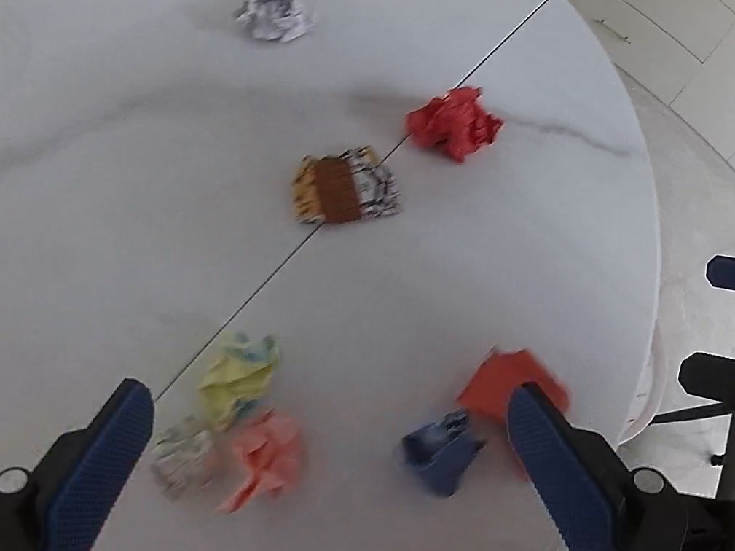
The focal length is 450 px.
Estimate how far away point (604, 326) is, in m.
0.27
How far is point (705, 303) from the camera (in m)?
1.18
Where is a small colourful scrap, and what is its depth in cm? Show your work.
Pixel: (351, 186)
Edges: (292, 195), (393, 178)
Size in the image = sqrt((393 - 292)**2 + (195 - 178)**2) = 102 px
True size ~ 6.7 cm
Depth = focal length * true size / size in the image = 450 * 6.7 / 102 = 29.6 cm
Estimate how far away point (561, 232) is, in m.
0.30
